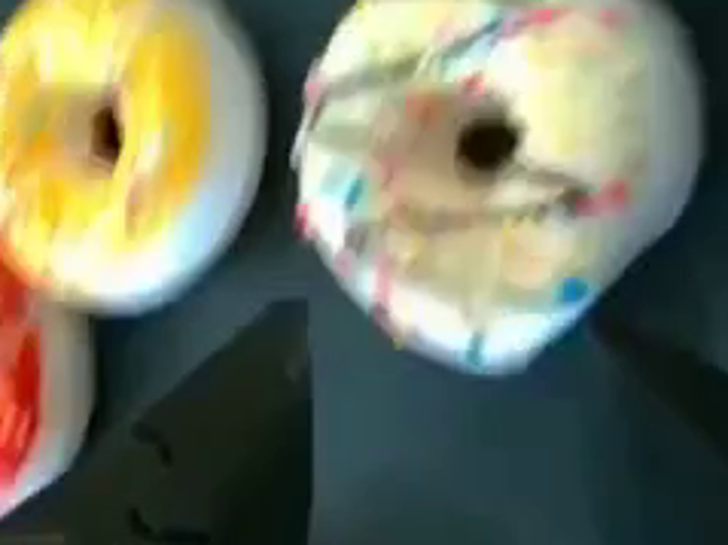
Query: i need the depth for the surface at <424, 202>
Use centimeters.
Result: It's about 13.4 centimeters away.
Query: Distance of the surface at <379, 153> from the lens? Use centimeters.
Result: About 13.6 centimeters from the camera.
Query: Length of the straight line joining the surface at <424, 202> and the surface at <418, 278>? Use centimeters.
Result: It's about 1.0 centimeters.
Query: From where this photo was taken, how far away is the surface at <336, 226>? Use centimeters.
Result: Roughly 13.9 centimeters from the viewpoint.
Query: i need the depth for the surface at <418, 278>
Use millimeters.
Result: It's roughly 134 millimeters from the lens.
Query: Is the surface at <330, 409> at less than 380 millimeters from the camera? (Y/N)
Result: Y
